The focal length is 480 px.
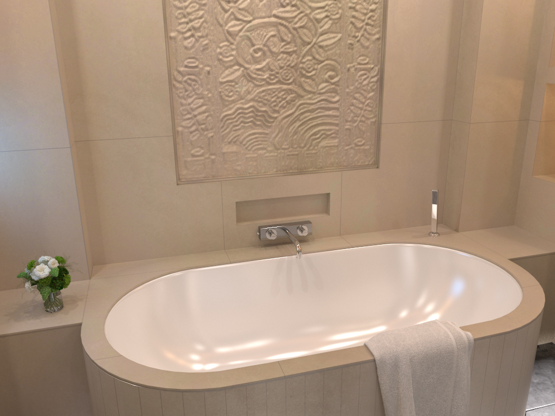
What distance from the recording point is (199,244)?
2421 millimetres

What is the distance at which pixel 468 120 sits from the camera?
249 centimetres

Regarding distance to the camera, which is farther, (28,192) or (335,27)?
(335,27)

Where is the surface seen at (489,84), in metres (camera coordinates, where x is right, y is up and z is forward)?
(1.08, 0.63, 2.44)

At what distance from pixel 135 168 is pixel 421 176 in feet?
5.01

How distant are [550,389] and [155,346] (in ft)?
5.94

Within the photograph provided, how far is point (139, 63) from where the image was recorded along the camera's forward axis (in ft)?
6.88

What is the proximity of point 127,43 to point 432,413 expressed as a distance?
189cm

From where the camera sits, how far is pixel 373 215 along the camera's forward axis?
265 centimetres

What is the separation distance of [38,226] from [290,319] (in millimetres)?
1223

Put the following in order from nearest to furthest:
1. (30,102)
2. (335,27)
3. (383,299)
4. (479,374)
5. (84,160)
(479,374)
(30,102)
(84,160)
(335,27)
(383,299)

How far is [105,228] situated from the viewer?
7.43ft

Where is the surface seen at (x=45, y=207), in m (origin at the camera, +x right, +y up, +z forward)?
(-0.98, 0.00, 2.02)

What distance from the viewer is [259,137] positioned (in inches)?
93.4

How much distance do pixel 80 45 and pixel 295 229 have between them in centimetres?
131

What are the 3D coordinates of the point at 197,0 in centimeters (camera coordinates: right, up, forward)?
(-35, 91, 211)

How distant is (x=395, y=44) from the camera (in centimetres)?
240

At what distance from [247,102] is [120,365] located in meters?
1.32

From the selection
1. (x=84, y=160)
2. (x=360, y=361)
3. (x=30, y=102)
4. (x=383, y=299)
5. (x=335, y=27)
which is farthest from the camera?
(x=383, y=299)

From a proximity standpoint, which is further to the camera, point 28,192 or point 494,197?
point 494,197

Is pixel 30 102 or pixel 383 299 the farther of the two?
pixel 383 299

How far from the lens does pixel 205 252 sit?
8.01 feet

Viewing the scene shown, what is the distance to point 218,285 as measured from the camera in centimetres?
231
